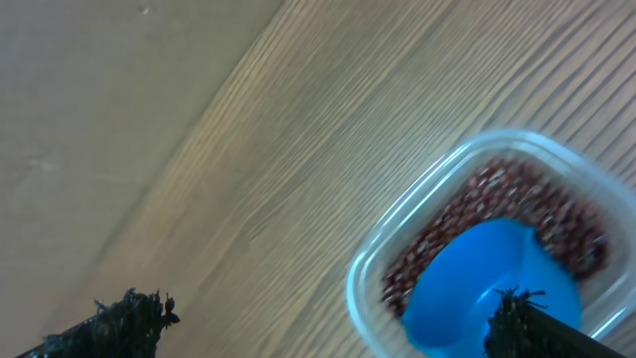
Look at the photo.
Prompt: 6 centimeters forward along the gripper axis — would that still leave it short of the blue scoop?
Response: yes

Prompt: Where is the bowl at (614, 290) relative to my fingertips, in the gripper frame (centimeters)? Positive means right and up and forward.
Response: [13.7, -4.2, 5.7]

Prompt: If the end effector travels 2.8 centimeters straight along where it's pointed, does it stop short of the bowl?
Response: yes

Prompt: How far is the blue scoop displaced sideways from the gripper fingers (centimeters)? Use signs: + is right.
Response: 8.8

